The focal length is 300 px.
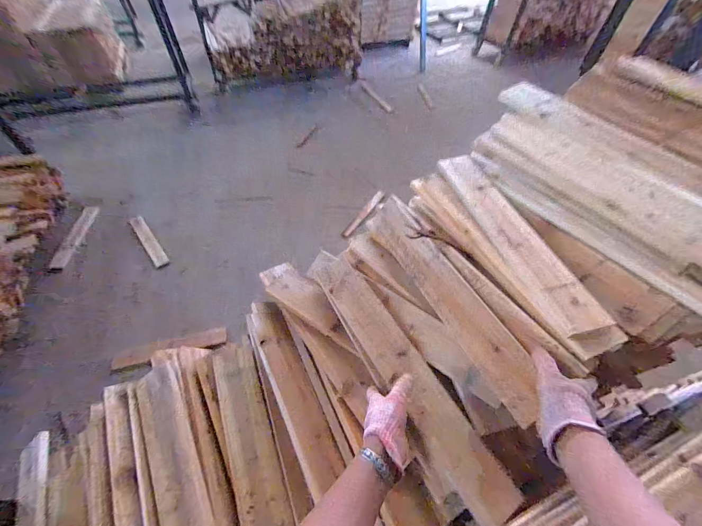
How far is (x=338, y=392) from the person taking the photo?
1.996 ft

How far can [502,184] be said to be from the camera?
718mm

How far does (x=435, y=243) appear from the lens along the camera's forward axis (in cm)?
64.5

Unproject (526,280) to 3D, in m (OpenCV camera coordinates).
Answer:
(0.321, 0.032, 0.551)

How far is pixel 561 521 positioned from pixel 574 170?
1.997 feet

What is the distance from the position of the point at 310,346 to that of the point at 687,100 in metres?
0.947

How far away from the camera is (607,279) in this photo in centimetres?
56.6

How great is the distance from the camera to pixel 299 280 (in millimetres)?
727

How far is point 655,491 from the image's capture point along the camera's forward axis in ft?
1.230

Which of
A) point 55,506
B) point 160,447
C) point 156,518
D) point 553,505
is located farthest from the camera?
point 55,506

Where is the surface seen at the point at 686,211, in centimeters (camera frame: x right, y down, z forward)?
(57.0, -8.7, 51.1)

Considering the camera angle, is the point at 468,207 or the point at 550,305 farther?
the point at 468,207

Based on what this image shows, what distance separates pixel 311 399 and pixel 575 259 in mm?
599

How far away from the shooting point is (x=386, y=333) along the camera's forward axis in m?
0.620

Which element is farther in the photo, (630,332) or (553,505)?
(630,332)

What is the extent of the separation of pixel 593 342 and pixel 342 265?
1.620 feet

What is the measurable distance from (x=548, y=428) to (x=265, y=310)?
552 mm

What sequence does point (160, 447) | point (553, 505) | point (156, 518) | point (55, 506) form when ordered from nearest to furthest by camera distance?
point (553, 505) < point (156, 518) < point (160, 447) < point (55, 506)

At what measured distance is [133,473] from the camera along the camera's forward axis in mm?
573

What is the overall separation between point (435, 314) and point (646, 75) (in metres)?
0.707

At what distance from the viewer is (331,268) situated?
73.1 centimetres

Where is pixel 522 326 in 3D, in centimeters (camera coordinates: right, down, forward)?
(29.6, 10.9, 52.1)

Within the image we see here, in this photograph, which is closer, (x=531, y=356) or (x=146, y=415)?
(x=531, y=356)
